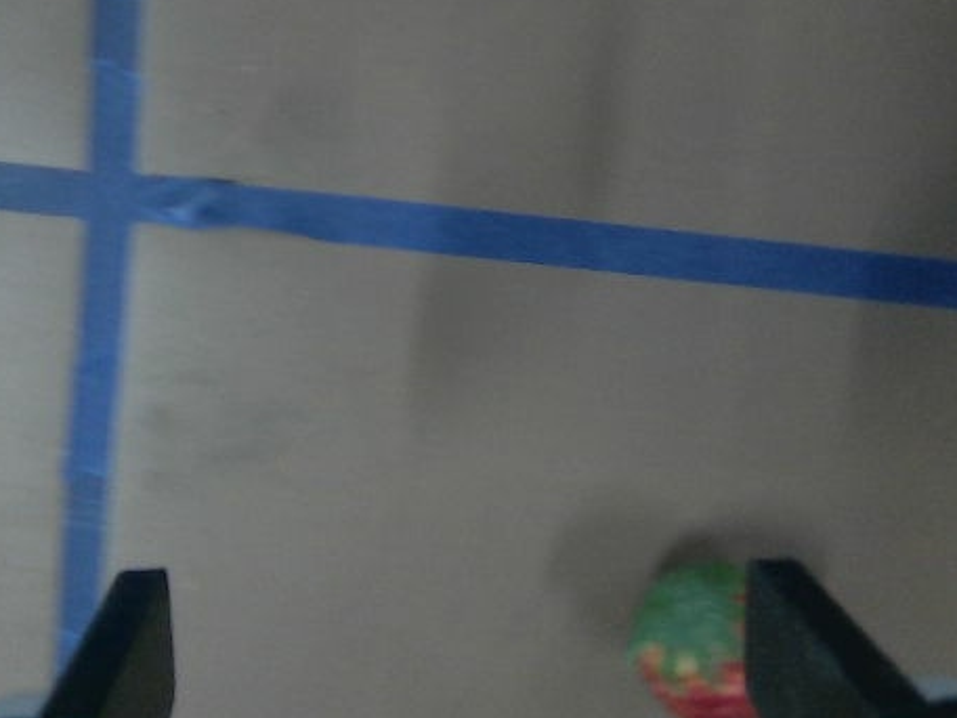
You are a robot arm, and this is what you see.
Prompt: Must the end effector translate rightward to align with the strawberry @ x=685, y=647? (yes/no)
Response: yes

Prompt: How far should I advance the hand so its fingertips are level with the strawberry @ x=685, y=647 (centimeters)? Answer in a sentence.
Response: The axial distance from the jaws to the strawberry @ x=685, y=647 is 3.1 centimeters.

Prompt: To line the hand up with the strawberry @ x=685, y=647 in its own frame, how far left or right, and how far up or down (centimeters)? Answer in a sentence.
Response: Aligning the claw with the strawberry @ x=685, y=647 in the gripper's frame takes 4.9 centimeters right and 2.7 centimeters down.

